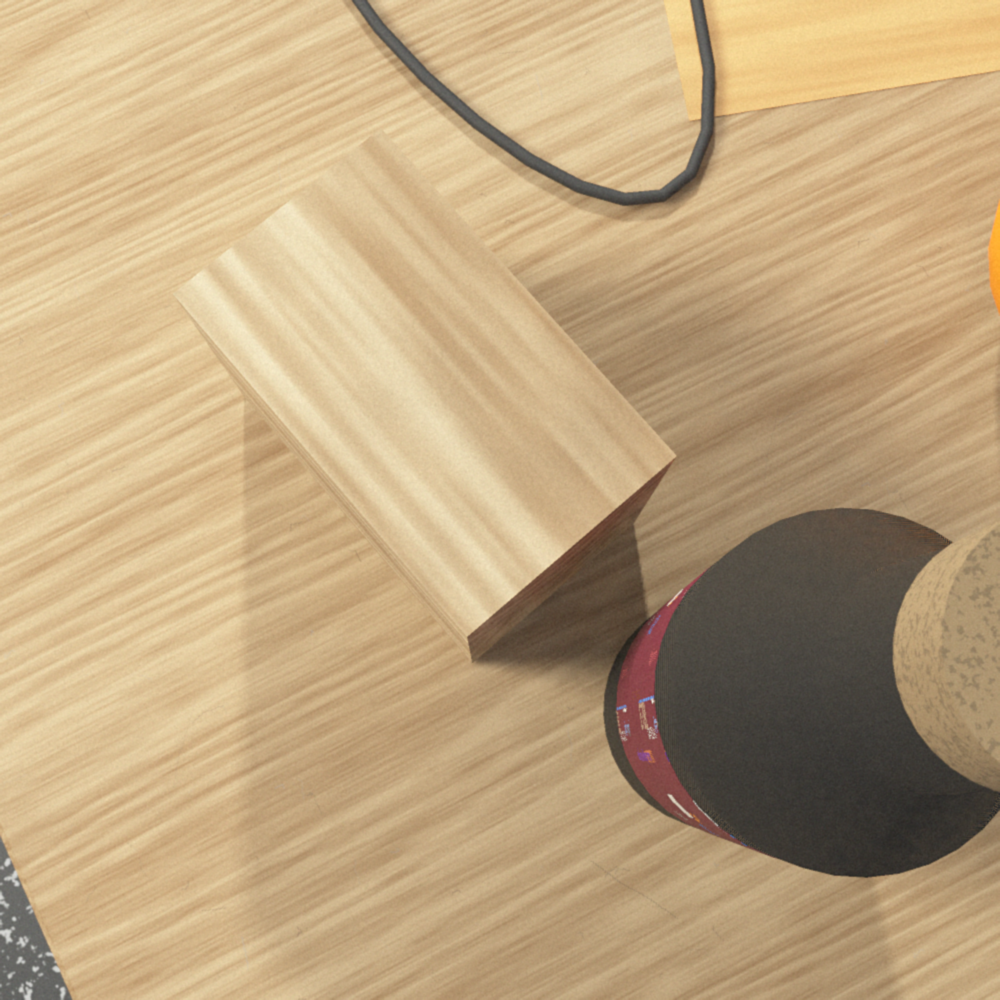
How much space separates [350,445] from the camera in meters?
0.289

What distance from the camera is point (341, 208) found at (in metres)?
0.298

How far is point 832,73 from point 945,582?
0.949 feet

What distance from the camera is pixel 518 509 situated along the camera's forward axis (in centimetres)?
28.7

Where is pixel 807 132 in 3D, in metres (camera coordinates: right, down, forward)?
(0.086, -0.103, 0.395)

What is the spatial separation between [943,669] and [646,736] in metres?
0.138

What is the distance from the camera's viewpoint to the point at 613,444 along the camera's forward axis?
0.290m

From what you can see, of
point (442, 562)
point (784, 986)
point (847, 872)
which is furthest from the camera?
point (784, 986)

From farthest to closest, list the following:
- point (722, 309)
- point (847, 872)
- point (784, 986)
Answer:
point (722, 309), point (784, 986), point (847, 872)

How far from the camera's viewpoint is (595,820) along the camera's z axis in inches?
14.23

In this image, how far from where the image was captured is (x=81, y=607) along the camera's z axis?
0.370 metres

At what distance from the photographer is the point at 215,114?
0.394 metres

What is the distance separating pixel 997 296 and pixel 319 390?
0.583 ft

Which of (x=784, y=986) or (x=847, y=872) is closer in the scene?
(x=847, y=872)

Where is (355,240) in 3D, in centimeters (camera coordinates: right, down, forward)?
(-3.0, -5.5, 29.7)

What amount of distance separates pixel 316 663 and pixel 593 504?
0.369 ft

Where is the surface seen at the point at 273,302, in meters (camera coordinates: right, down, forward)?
(-0.047, -0.041, 0.294)

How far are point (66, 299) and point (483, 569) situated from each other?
167mm

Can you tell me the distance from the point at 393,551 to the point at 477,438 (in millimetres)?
29

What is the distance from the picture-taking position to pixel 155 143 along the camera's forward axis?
39.3 centimetres

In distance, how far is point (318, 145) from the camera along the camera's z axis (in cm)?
39.3

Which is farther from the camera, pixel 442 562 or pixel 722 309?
pixel 722 309

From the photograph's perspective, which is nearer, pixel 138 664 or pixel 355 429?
pixel 355 429
